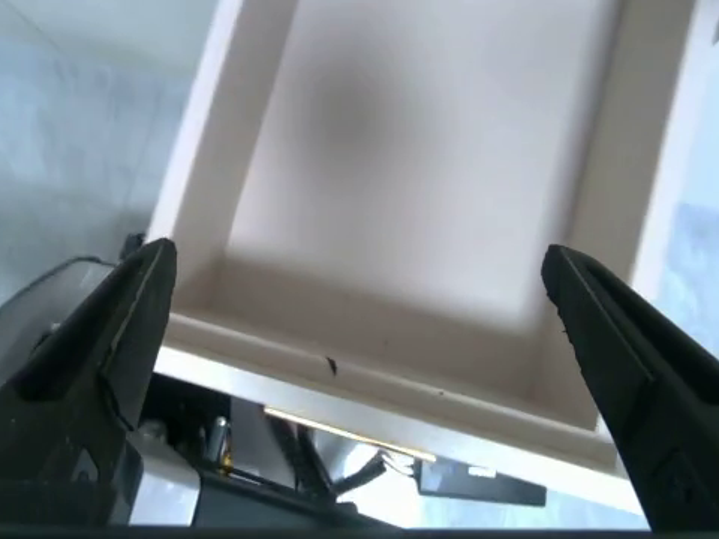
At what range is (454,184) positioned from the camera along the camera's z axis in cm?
48.0

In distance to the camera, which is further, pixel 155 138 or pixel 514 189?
pixel 155 138

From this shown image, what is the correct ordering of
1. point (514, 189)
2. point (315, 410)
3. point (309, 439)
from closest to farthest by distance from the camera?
point (315, 410), point (514, 189), point (309, 439)

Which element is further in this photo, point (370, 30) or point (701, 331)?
point (701, 331)

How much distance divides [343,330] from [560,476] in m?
0.24

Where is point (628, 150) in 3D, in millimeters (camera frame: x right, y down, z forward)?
(210, -93, 396)

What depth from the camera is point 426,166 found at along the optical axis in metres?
0.48

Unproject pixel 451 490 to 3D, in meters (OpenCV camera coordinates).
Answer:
(0.137, 0.334, 0.747)

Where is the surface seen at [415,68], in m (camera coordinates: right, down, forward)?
(0.054, -0.199, 0.485)

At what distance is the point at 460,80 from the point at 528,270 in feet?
0.64

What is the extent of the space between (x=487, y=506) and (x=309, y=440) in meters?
0.30

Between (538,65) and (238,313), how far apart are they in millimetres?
378

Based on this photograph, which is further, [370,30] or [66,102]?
[66,102]

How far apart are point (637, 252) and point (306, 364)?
0.24m

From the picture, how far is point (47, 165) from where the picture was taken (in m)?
0.86

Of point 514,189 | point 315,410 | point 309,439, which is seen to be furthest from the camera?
point 309,439

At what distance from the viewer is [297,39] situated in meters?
0.49

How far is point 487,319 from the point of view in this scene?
0.48 meters

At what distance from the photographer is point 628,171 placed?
1.269ft

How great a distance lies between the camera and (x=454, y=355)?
477 millimetres

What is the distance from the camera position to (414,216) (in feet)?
1.58

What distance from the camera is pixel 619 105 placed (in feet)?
1.42

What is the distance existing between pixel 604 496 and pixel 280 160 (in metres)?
0.38
